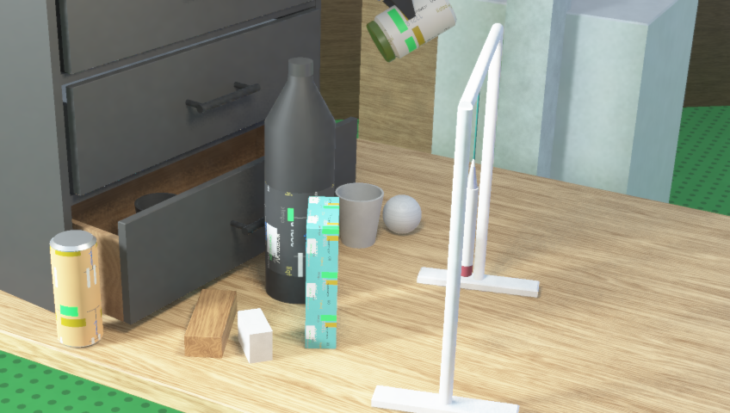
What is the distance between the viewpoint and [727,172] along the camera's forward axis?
4070mm

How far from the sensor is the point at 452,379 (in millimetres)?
1278

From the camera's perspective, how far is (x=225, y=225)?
1529 mm

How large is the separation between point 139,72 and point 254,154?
44.2 cm

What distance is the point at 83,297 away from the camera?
136.8cm

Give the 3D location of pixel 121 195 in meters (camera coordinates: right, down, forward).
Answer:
(-0.335, -0.015, 1.622)

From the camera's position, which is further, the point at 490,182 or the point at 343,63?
the point at 343,63

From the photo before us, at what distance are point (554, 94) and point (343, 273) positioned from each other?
4.308ft

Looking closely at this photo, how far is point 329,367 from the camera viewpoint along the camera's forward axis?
1.37 meters

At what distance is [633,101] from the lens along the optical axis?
106.79 inches

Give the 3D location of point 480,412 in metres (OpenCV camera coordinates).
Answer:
(0.126, 0.224, 1.277)

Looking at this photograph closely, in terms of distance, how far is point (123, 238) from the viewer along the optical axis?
137.9 centimetres

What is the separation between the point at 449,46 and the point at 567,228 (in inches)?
47.53

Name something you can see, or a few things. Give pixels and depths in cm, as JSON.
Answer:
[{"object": "ball", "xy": [401, 214], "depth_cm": 168.3}, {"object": "box", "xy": [321, 272], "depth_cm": 137.0}]

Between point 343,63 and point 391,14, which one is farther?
point 343,63

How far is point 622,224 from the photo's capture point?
1772 mm

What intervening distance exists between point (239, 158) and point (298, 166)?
40.4cm

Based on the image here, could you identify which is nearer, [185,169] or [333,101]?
[185,169]
